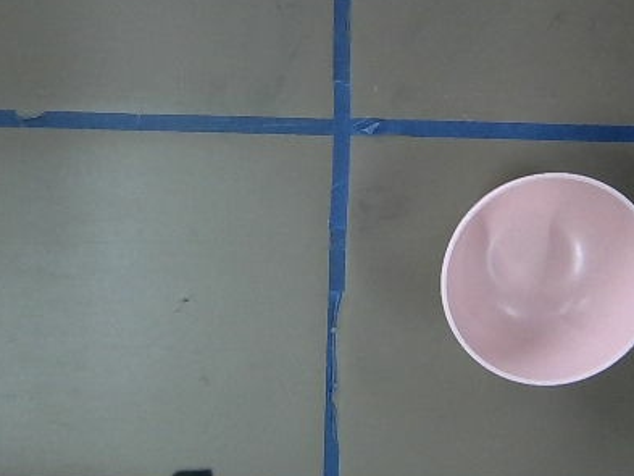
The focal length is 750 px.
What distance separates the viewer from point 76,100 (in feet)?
1.447

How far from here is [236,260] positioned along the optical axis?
0.458 metres

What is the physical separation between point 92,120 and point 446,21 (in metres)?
0.211

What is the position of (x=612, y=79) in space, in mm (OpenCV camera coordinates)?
(170, -91, 418)

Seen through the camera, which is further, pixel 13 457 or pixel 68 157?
pixel 13 457

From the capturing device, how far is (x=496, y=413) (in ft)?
1.547

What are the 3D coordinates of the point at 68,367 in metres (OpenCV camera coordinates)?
(-0.153, 0.080, 0.480)

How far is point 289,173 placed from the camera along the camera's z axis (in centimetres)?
44.3

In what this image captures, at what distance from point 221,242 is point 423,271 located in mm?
123

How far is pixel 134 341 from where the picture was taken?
0.474m

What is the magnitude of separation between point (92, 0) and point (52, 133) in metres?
0.079

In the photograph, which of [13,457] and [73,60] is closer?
[73,60]

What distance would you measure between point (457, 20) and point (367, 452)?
27.3 centimetres

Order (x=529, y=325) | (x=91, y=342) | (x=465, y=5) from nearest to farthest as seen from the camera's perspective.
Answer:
(x=465, y=5)
(x=529, y=325)
(x=91, y=342)

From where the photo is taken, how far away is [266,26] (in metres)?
0.424

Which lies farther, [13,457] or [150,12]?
[13,457]

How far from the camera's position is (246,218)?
451 mm

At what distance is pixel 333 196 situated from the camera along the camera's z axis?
0.445 metres

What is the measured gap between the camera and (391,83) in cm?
42.7

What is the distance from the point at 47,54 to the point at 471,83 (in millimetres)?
242

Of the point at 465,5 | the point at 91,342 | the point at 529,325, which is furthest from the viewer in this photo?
the point at 91,342

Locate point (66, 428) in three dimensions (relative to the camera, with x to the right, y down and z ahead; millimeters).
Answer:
(-157, 120, 490)

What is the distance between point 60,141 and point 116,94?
4.4cm
